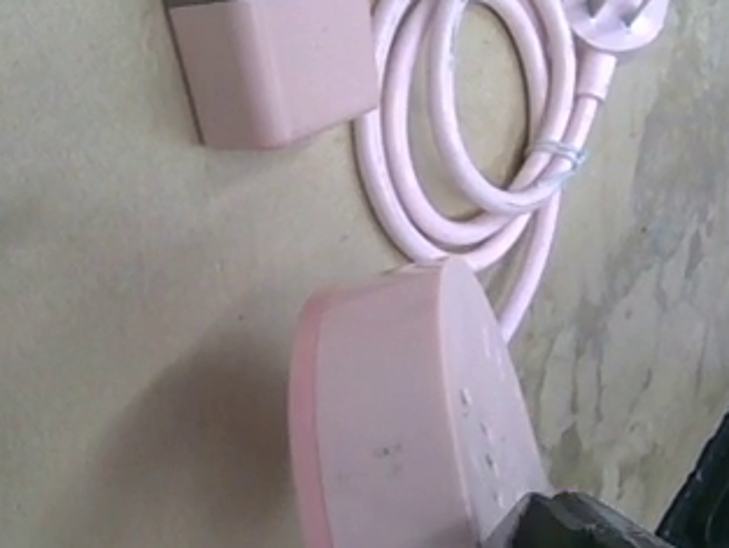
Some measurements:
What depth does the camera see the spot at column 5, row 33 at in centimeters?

18.9 cm

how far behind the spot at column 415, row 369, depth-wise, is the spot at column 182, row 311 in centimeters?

6.9 cm

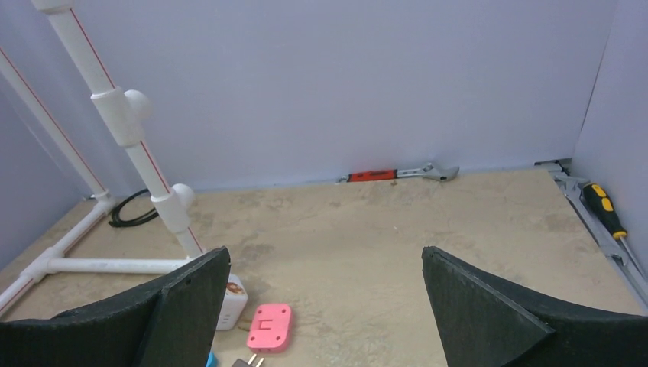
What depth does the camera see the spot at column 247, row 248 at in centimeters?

60.0 cm

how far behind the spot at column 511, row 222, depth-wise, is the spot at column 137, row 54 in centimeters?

10.5 cm

